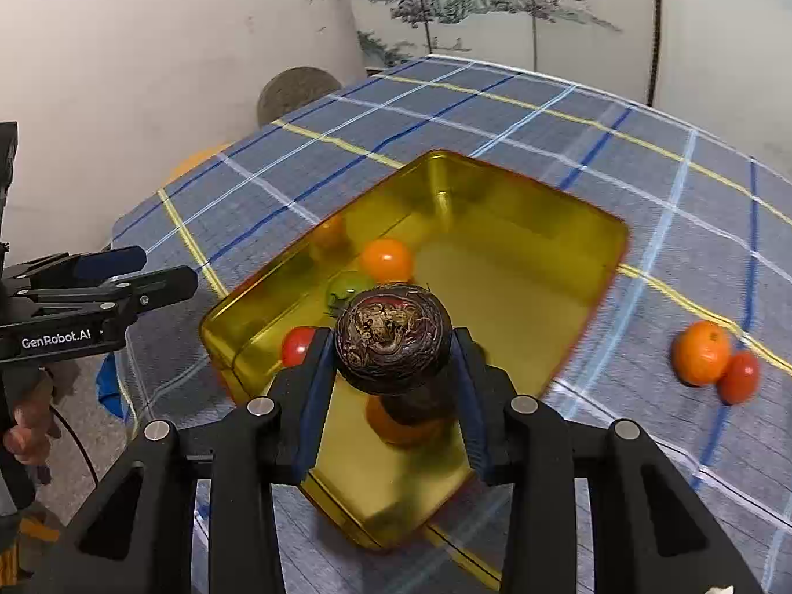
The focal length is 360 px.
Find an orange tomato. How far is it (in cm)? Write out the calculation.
Pixel: (384, 259)
Opposite edges: (360, 260), (412, 260)
Size in pixels = 412 − 360 = 52 px
Real size ≈ 3.5 cm
Depth = focal length × real size ÷ size in pixels = 360 × 3.5 ÷ 52 = 24.2 cm
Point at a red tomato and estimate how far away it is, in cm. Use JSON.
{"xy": [294, 345], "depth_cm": 20.2}
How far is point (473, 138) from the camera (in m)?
0.391
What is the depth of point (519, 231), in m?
0.270
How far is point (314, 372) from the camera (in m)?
0.090
